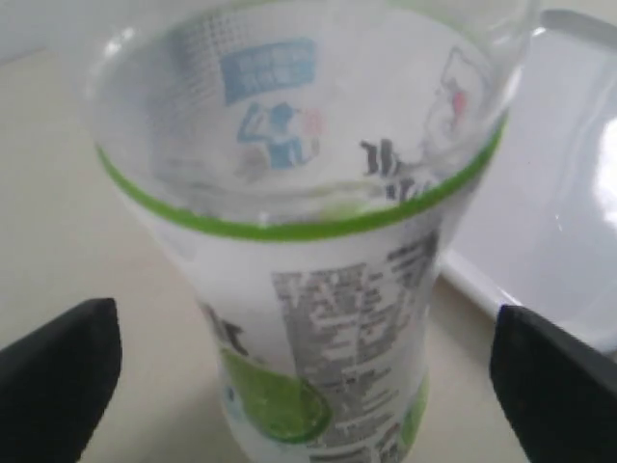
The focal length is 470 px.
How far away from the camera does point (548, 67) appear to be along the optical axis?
1.082 ft

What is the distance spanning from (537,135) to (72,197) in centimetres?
27.0

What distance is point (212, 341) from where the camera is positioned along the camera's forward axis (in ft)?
0.663

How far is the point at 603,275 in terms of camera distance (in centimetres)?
21.2

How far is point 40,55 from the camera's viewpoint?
392 millimetres

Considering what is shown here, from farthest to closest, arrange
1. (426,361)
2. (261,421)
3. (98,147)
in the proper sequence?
(98,147) → (426,361) → (261,421)

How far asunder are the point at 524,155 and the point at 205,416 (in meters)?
0.214

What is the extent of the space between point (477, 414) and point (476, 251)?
0.251 ft

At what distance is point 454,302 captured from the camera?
208 millimetres

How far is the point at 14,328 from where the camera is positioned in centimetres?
21.3

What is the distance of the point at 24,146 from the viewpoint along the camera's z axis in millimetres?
307

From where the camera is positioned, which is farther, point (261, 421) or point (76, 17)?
point (76, 17)

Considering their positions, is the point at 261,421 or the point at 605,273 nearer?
the point at 261,421

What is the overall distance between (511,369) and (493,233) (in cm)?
14.6

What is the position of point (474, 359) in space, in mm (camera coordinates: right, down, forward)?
(67, 59, 189)

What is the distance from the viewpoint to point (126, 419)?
7.15 inches

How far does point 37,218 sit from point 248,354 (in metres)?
0.209

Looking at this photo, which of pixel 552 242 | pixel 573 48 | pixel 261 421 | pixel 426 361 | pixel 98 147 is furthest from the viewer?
pixel 573 48

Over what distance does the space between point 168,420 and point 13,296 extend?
103 millimetres

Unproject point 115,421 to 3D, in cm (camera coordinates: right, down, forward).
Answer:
(-7.2, 8.0, 18.1)

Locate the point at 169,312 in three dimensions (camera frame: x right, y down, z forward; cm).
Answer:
(-6.2, 4.6, 21.4)

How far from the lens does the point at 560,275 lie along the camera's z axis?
0.700ft

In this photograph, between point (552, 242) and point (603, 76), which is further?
point (603, 76)
